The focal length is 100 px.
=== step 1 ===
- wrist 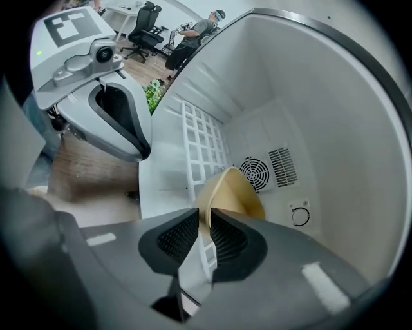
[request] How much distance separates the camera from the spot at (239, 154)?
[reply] 26.6 cm
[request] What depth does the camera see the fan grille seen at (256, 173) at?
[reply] 22.4 cm
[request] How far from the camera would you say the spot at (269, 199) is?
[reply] 20.2 cm
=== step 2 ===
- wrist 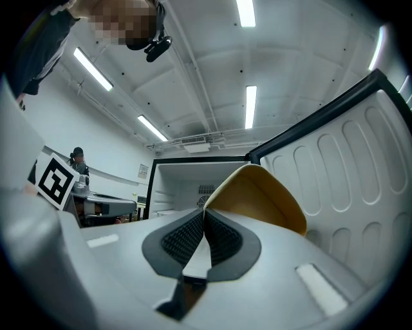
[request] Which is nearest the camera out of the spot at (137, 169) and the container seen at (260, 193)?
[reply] the container seen at (260, 193)
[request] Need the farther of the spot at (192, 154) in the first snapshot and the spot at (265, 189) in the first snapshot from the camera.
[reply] the spot at (265, 189) in the first snapshot
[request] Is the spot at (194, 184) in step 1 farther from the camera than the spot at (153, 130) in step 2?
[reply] no
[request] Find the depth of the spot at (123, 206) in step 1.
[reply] 23.4 cm
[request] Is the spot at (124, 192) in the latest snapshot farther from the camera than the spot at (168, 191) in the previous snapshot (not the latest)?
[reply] yes
